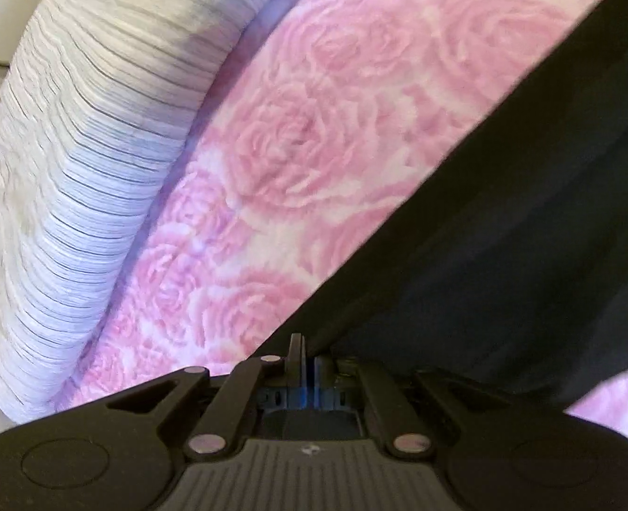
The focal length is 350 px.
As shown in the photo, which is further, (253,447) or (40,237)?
(40,237)

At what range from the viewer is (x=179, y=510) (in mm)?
41

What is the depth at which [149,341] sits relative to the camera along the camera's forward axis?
36.8cm

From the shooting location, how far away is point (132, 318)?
0.377 meters

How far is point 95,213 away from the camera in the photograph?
11.59 inches

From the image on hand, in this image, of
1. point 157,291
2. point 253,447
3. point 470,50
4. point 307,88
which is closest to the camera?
point 253,447

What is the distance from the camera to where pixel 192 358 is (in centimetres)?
33.6

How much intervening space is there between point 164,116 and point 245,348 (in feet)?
0.736

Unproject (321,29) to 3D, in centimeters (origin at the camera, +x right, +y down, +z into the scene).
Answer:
(0.7, -20.0, 26.5)

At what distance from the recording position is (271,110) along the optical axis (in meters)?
0.286

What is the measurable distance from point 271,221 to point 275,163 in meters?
0.048

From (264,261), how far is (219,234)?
0.053 meters

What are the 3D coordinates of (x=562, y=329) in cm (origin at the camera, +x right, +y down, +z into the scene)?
(15.7, 4.5, 17.7)

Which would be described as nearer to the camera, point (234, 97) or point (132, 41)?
point (132, 41)

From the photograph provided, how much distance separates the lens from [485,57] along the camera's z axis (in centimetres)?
20.8

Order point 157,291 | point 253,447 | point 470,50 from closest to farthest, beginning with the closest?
point 253,447, point 470,50, point 157,291

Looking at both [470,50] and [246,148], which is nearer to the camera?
[470,50]

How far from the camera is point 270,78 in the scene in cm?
28.8

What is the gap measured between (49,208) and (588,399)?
0.495m

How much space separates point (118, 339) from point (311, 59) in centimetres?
39.4

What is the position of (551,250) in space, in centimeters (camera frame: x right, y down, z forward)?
(14.2, -0.4, 17.6)

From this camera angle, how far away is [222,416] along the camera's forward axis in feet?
0.229

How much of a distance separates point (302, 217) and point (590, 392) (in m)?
0.255
